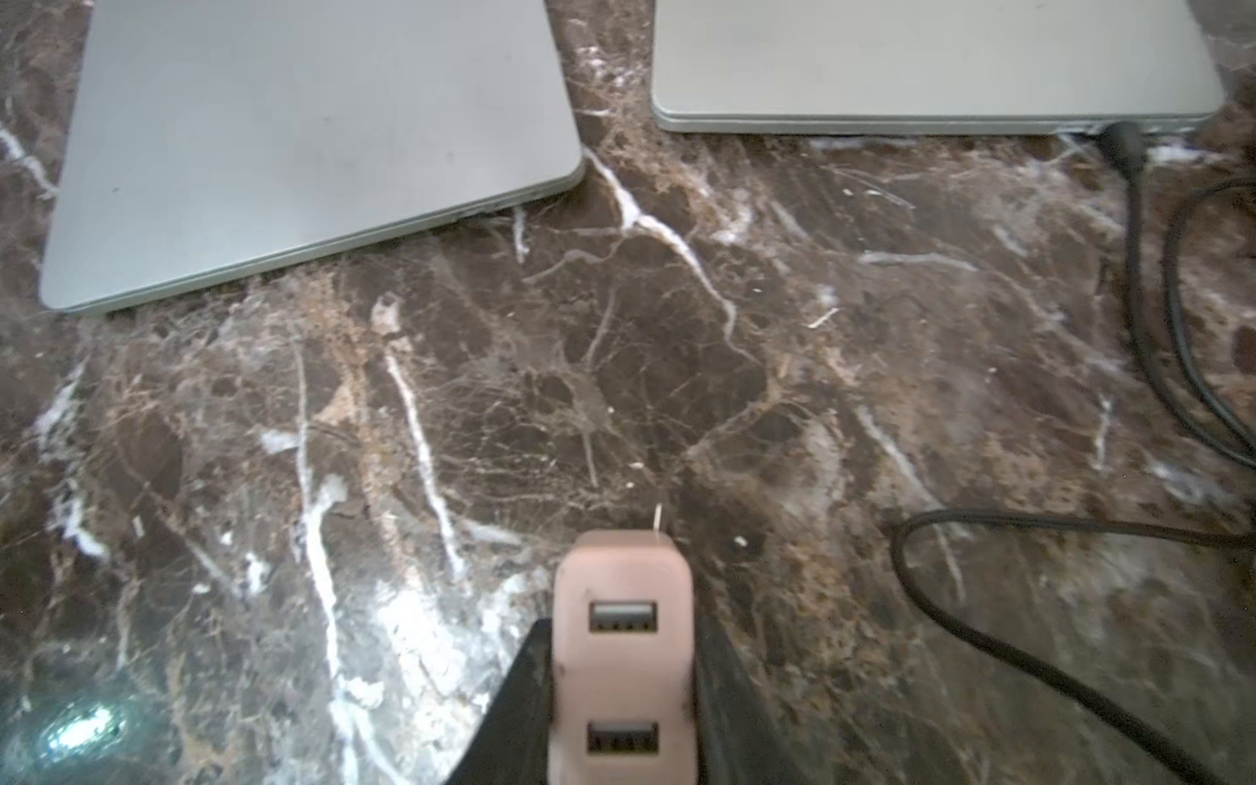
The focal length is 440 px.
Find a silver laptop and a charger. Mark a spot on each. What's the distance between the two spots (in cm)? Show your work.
Silver laptop: pixel (281, 132), depth ≈ 18.2 cm
Charger: pixel (621, 721), depth ≈ 7.6 cm
Difference across the image ≈ 20.8 cm
Depth difference = 18.2 - 7.6 = 10.6 cm
Straight-line distance = √(difference across the image² + depth difference²) = √(20.8² + 10.6²) = 23.3 cm
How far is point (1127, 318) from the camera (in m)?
0.15
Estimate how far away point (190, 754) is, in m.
0.13
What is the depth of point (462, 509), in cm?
14.8
